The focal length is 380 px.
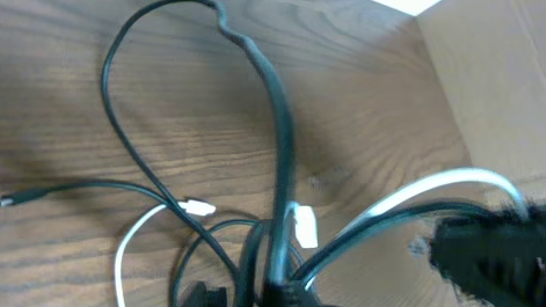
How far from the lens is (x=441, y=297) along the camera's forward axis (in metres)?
0.554

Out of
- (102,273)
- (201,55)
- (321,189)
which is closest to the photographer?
(102,273)

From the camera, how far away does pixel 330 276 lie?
402 mm

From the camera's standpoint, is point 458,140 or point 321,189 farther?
point 458,140

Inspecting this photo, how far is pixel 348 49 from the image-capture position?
0.601 meters

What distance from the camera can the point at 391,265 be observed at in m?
0.489

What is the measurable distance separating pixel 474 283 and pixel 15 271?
23.8cm

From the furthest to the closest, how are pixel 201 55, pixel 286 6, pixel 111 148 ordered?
pixel 286 6
pixel 201 55
pixel 111 148

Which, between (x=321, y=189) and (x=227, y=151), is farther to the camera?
(x=321, y=189)

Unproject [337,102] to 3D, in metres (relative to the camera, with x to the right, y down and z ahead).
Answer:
(0.088, -0.070, 0.527)

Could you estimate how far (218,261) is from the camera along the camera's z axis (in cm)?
31.1

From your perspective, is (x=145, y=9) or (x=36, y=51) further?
(x=145, y=9)

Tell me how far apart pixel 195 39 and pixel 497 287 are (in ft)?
1.085

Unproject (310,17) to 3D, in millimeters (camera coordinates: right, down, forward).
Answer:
(52, -194, 552)

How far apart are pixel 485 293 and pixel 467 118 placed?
0.765m

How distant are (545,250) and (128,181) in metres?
0.251

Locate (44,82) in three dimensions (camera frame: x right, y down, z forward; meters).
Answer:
(-0.163, -0.050, 0.259)

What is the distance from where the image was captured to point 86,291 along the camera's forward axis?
233 millimetres

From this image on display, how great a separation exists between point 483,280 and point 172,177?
0.234m

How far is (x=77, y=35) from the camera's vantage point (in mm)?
288

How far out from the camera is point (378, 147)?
22.25 inches

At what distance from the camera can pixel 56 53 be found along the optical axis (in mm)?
272

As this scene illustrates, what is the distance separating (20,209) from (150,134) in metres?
0.112
